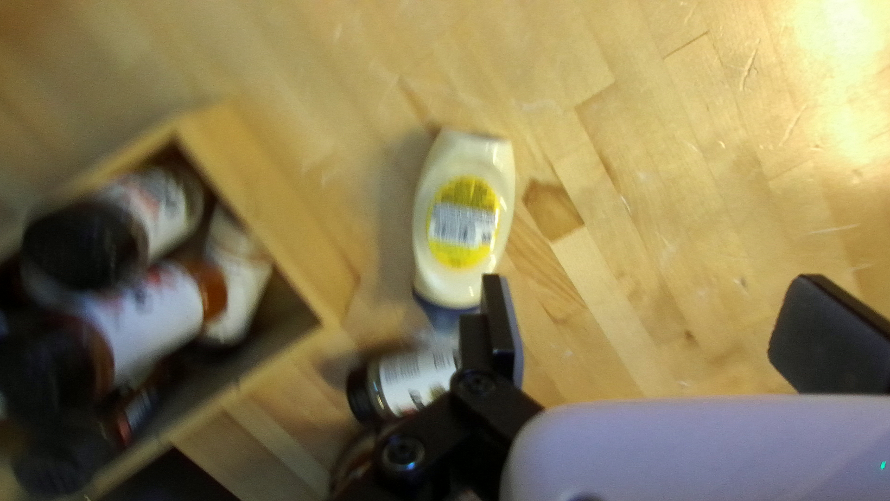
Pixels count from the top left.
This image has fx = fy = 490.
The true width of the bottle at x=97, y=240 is five centimetres.
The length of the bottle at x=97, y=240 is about ten centimetres.
